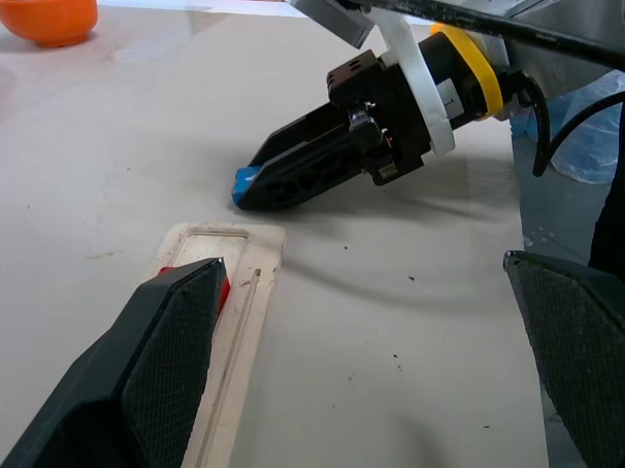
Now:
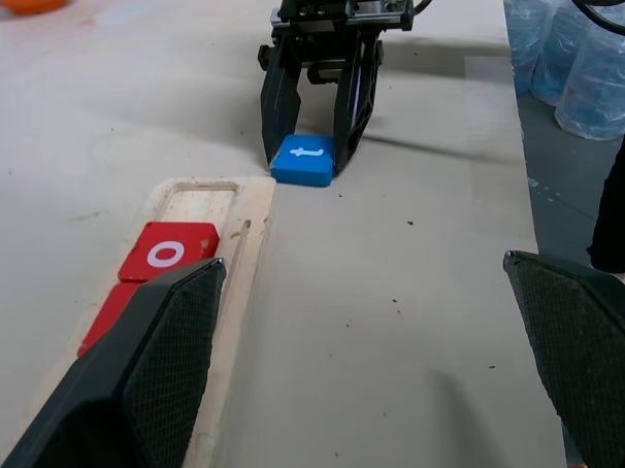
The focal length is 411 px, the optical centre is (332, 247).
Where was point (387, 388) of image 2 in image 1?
[387, 444]
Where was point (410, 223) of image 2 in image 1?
[412, 278]
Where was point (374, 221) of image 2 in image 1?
[378, 274]
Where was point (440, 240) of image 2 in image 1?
[440, 297]
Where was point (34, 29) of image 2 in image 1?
[56, 62]
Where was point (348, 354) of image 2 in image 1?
[350, 408]
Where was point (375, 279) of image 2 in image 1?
[378, 334]
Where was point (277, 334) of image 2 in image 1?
[284, 385]
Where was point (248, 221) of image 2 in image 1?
[258, 269]
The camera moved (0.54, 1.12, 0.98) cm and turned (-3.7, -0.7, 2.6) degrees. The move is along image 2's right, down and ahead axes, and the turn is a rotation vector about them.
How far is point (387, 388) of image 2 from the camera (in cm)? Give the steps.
Match in image 1: (387, 444)
Lens distortion: small
Without the rotation = (387, 444) rotated by (3.7, 0.7, -2.6) degrees = (399, 410)
Shift in y = 410 − 388 = 22 px
Pixels from centre = 410 − 247 = 163 px
Depth = (focal length × move down − pixels from centre × move ahead) / shift = (411 × 1.12 − 163 × 0.98) / 22 = (460.32 − 159.74) / 22 = 300.58 / 22 = 13.7 cm
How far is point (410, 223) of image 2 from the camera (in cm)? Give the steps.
Match in image 1: (412, 278)
Lens distortion: small
Without the rotation = (412, 278) rotated by (3.7, 0.7, -2.6) degrees = (418, 248)
Shift in y = 248 − 223 = 25 px
Pixels from centre = 248 − 247 = 1 px
Depth = (focal length × move down − pixels from centre × move ahead) / shift = (411 × 1.12 − 1 × 0.98) / 25 = (460.32 − 0.98) / 25 = 459.34 / 25 = 18.4 cm
